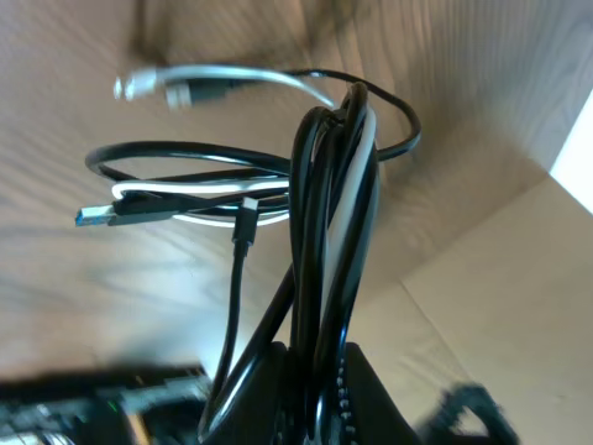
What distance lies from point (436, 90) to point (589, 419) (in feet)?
2.441

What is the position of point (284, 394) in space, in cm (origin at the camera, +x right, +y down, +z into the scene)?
(-0.2, 3.2, 7.4)

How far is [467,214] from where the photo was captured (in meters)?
0.770

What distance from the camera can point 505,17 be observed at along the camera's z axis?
0.320m

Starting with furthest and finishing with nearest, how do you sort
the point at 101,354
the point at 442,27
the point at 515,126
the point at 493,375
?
1. the point at 493,375
2. the point at 515,126
3. the point at 101,354
4. the point at 442,27

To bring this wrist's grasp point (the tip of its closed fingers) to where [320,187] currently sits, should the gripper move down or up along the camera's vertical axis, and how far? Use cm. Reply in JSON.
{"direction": "up", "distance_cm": 4.1}

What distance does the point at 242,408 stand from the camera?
0.063 meters

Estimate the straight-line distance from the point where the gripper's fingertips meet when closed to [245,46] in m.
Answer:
0.185

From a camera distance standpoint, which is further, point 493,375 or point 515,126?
point 493,375

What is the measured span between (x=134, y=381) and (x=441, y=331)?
61.9 centimetres

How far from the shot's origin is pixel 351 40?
257 millimetres

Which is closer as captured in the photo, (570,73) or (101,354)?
(101,354)

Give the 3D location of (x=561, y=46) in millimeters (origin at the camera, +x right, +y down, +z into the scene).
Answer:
(281, -187, 408)

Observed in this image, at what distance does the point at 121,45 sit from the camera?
189mm

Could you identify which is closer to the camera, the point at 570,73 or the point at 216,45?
the point at 216,45

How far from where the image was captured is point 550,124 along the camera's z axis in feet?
1.947

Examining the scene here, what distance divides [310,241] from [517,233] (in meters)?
0.902

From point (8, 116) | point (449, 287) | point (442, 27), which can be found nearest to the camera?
point (8, 116)

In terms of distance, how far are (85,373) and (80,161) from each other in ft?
1.073

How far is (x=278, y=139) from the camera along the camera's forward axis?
30.0 cm

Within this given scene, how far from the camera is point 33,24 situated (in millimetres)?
166

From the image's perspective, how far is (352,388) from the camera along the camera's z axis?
69 mm

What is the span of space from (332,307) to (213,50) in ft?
0.581

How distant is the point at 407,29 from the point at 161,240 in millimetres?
244

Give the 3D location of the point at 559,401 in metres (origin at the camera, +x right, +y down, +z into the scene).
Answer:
(0.508, 0.346, 0.744)

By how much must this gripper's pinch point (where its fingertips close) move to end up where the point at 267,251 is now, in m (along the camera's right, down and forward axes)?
(-0.035, -0.002, 0.343)

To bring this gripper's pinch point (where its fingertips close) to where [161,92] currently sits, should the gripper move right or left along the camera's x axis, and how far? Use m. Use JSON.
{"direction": "left", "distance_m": 0.077}
